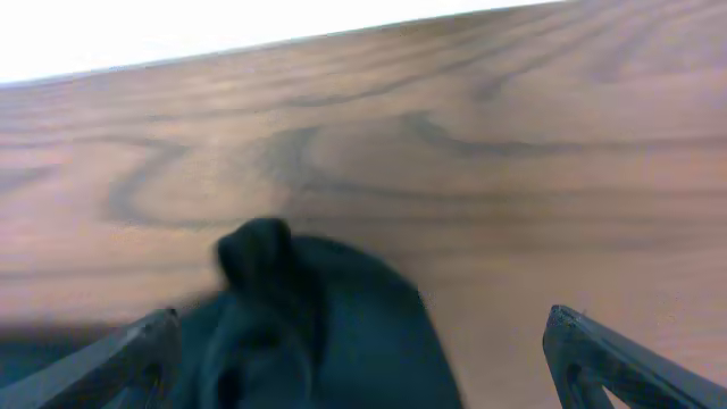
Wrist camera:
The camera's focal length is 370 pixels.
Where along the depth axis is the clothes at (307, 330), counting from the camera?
17.3 centimetres.
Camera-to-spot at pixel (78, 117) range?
21.6 centimetres.
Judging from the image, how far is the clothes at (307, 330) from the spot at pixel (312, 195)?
6.8 centimetres.
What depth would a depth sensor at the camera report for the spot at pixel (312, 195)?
19.8 centimetres.
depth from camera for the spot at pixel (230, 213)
19.7 centimetres.
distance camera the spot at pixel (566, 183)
19.5 centimetres.
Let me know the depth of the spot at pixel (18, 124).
21.6 centimetres.
